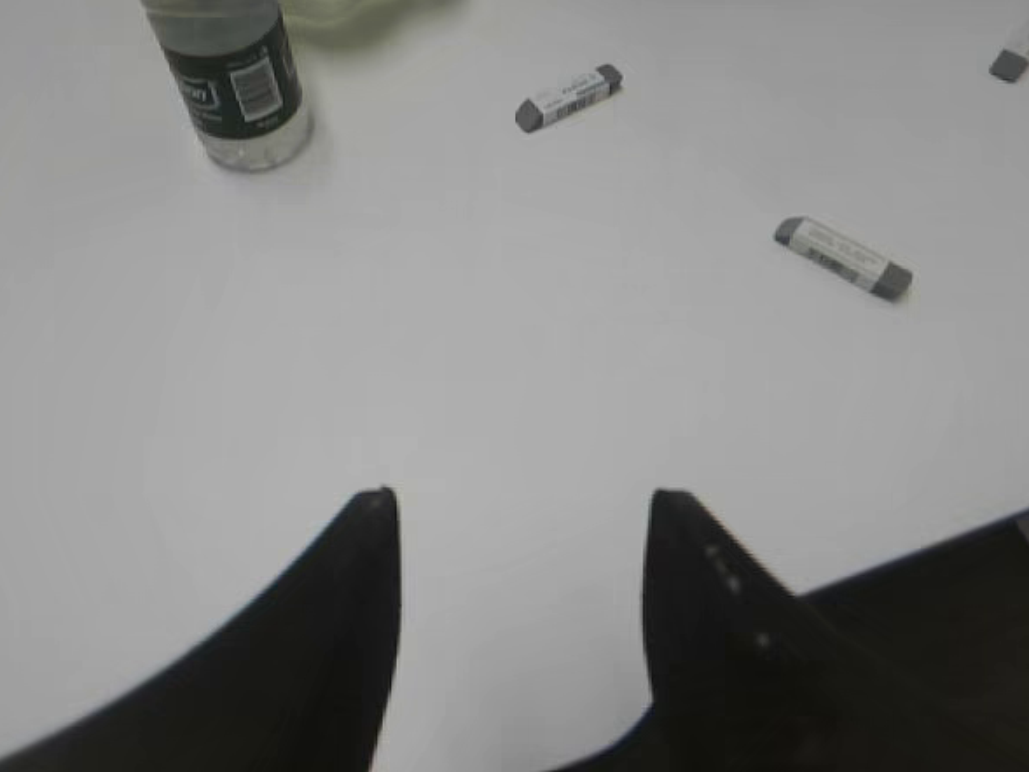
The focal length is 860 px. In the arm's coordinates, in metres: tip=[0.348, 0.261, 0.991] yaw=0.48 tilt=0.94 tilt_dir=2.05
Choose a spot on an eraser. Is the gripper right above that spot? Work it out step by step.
Eraser: at (813, 240)
Spot straight below the gripper: (505, 750)
Gap right in the picture ~ 0.147 m
Gap up in the picture ~ 0.224 m
Picture right, in the arm's axes = (cos(yaw), sin(yaw)) = (cos(0.48), sin(0.48)) = (0.887, 0.462)
Picture up, in the arm's axes = (-sin(yaw), cos(yaw)) = (-0.462, 0.887)
Move = gap right * picture right + gap up * picture up = 0.147 * (0.887, 0.462) + 0.224 * (-0.462, 0.887) = (0.027, 0.267) m
New position = tip + move = (0.348, 0.261) + (0.027, 0.267) = (0.375, 0.528) m
Distance to move = sqrt(0.027**2 + 0.267**2) = 0.268 m
Lined up (within 0.02 m)? 0.268 >= 0.02, so no
